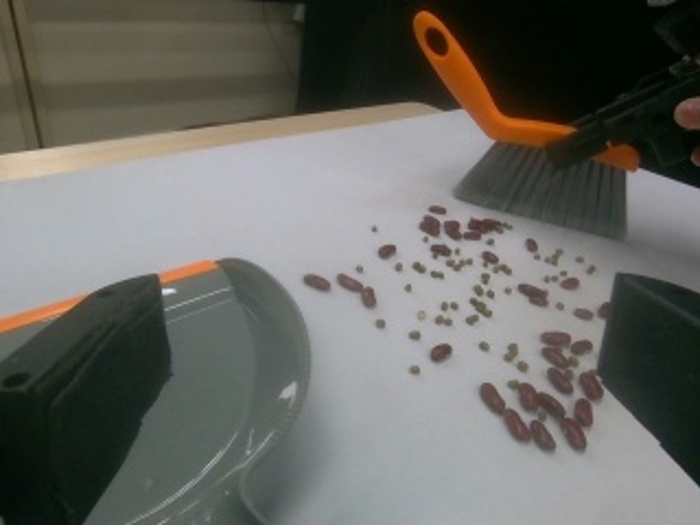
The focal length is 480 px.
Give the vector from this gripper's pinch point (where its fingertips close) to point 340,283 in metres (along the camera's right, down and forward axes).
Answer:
(-0.013, 0.005, 0.175)

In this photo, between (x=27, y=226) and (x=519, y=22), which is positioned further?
(x=519, y=22)

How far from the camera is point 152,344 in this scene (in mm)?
82

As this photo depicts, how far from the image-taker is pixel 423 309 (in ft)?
0.925

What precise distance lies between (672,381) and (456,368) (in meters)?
0.172

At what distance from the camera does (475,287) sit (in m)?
0.305

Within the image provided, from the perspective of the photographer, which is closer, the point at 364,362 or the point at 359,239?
the point at 364,362

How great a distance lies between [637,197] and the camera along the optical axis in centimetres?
49.4

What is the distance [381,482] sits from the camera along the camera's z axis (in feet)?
0.607

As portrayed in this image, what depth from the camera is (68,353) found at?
6.3 cm

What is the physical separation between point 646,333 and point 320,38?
1.594m

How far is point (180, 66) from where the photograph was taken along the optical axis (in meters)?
1.453

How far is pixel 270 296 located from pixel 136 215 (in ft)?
0.453

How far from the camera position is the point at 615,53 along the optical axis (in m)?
0.865

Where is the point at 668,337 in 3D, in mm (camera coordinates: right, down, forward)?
(51, 12, 77)

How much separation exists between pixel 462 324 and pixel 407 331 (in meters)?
0.035

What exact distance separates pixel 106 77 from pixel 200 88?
290 millimetres

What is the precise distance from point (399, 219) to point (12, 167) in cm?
31.9

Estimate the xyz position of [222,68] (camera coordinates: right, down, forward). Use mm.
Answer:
(-420, -635, 1541)

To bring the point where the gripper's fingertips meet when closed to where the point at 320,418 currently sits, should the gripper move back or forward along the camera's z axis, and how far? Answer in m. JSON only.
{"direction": "forward", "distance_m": 0.092}

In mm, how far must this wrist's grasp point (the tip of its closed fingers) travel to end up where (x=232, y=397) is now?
121

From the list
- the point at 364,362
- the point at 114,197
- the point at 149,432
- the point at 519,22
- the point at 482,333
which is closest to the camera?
the point at 149,432

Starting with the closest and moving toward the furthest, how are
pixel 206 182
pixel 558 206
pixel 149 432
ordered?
1. pixel 149 432
2. pixel 206 182
3. pixel 558 206

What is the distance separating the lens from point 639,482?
0.670 feet

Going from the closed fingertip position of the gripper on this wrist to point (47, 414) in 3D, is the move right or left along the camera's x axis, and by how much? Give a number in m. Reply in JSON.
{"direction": "left", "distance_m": 0.043}

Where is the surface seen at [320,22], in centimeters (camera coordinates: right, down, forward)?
(-9.3, -74.9, 147.6)

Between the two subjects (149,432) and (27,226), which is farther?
(27,226)
